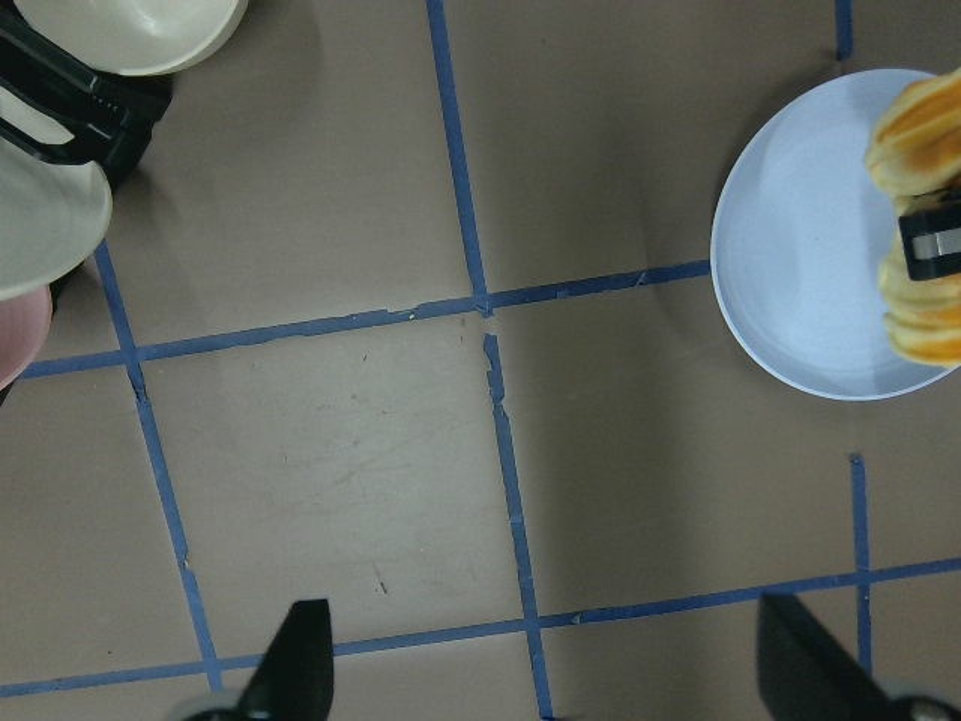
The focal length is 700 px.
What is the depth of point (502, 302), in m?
0.463
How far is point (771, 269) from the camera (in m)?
0.452
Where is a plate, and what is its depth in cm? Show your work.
Pixel: (802, 233)
Edges: (814, 89), (836, 398)
Span in pixels = √((836 − 814)² + (398 − 89)²) = 310 px
Physical span ≈ 19.2 cm
Depth = focal length × physical span ÷ span in pixels = 700 × 19.2 ÷ 310 = 43.4 cm
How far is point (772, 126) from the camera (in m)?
0.417
